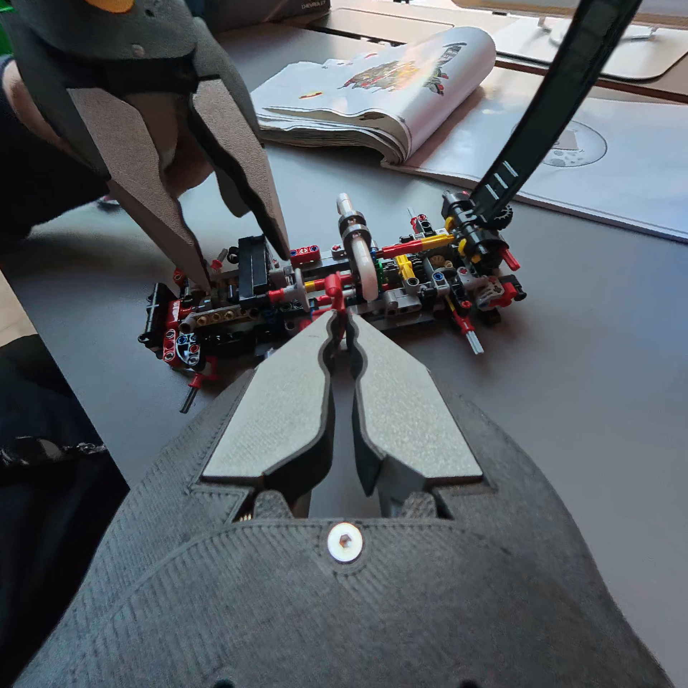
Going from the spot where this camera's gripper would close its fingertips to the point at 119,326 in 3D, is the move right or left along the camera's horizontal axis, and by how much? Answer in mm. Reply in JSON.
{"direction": "left", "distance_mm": 170}

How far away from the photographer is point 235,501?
0.06 meters

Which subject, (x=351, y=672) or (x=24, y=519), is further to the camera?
(x=24, y=519)

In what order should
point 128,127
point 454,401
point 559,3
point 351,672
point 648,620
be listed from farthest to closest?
point 559,3 → point 128,127 → point 648,620 → point 454,401 → point 351,672

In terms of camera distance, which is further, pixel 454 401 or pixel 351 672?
pixel 454 401

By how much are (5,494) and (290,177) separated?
0.32 meters

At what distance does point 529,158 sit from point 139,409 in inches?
10.12

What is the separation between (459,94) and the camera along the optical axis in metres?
0.30

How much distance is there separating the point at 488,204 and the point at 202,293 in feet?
0.59

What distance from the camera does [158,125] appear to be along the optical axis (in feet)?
0.57

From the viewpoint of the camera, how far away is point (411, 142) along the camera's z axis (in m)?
0.26

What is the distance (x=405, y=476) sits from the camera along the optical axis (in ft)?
0.22

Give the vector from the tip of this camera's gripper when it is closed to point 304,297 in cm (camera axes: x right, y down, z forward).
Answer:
(-2.1, -1.1, 0.5)

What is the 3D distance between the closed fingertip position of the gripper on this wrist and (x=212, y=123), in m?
0.13

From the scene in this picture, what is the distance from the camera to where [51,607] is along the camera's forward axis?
16.6cm

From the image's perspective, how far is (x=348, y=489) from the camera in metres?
0.15

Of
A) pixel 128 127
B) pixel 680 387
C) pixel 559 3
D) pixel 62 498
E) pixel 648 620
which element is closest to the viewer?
pixel 648 620

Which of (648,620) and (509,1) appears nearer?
(648,620)

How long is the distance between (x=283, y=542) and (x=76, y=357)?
0.802ft

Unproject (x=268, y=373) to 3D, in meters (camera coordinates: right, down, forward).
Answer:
(-0.025, 0.010, 0.094)

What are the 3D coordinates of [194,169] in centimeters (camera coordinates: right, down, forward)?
(-10.5, -12.3, 20.4)

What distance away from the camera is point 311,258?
0.705 feet

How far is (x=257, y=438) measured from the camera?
0.07m

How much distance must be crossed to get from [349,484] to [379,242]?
18.2 centimetres

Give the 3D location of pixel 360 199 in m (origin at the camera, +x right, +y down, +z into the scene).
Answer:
(0.015, -0.134, 0.268)

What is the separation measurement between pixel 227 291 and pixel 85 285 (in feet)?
0.52

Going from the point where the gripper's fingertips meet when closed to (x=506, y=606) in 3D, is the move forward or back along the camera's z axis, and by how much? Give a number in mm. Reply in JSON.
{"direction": "back", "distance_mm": 110}
